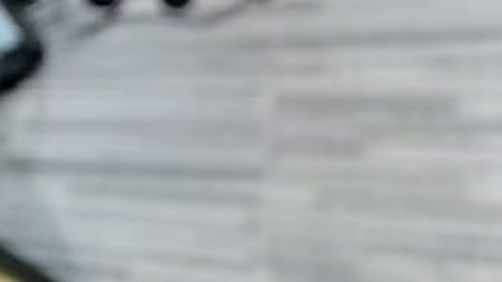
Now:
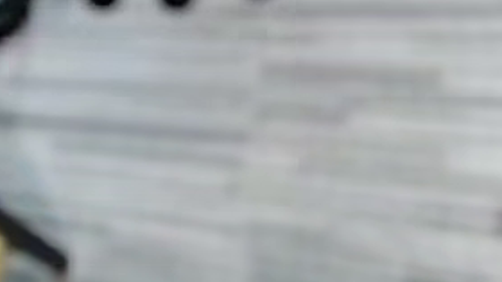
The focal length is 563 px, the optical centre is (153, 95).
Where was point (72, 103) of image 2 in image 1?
[88, 146]
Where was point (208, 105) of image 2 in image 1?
[223, 141]
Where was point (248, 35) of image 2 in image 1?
[258, 69]
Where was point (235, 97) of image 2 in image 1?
[249, 133]
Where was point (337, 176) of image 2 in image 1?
[357, 210]
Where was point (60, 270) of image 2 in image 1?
out of view
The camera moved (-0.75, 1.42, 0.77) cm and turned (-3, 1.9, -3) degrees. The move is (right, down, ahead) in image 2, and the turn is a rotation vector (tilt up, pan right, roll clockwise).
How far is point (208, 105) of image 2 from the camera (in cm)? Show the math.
In image 1: (223, 141)
Lens distortion: small
With the camera's turn undone = (223, 141) rotated by (3, -1.9, 3) degrees = (202, 114)
Parallax in y = 114 - 105 = 9 px, too small to triangulate
Depth ≈ 75.8 cm
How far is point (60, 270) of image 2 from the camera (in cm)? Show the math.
In image 1: out of view, so can't triangulate
Depth ≈ 68.1 cm
